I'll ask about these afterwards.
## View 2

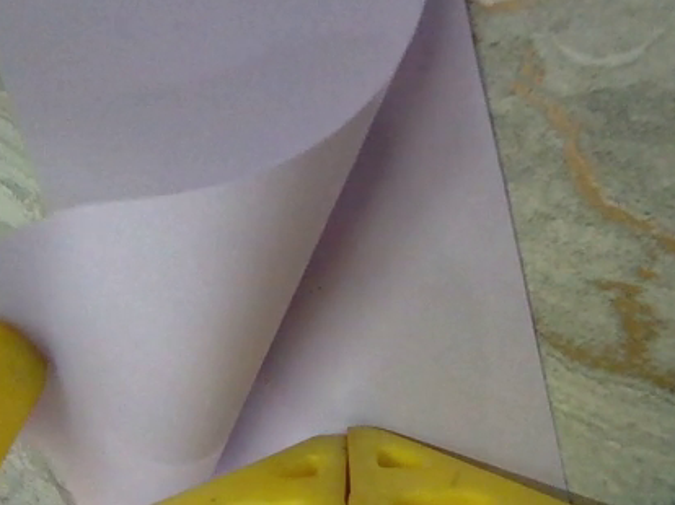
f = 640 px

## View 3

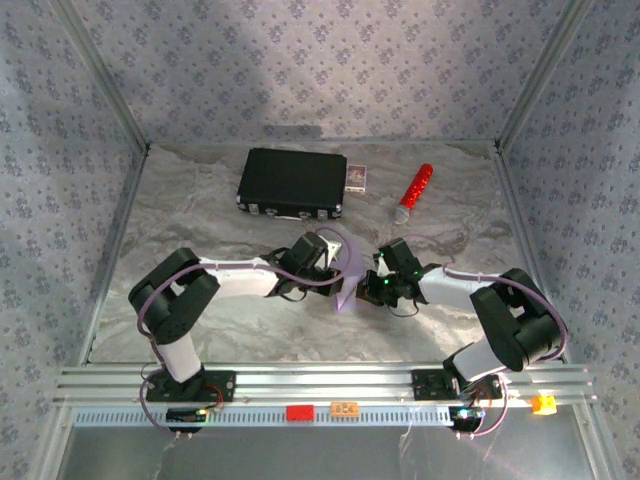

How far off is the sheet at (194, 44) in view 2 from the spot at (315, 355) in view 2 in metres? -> 0.047 metres.
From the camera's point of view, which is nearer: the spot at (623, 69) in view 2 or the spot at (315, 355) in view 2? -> The spot at (623, 69) in view 2.
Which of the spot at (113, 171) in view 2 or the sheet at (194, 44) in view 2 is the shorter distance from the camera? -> The sheet at (194, 44) in view 2.
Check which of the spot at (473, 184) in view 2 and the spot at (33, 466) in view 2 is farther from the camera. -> The spot at (33, 466) in view 2.
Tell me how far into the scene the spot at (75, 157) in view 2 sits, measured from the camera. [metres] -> 0.117 metres.
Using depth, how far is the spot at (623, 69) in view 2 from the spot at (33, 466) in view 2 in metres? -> 0.196 metres.
